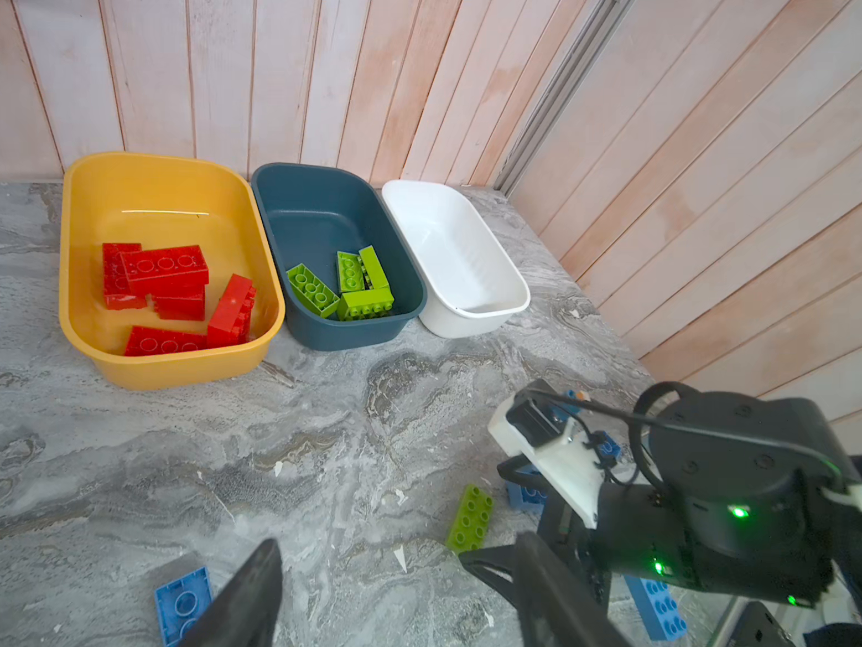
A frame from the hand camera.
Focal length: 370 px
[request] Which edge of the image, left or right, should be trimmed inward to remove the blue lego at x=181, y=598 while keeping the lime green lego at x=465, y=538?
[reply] left
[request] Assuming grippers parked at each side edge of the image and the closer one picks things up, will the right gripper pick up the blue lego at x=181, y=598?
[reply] no
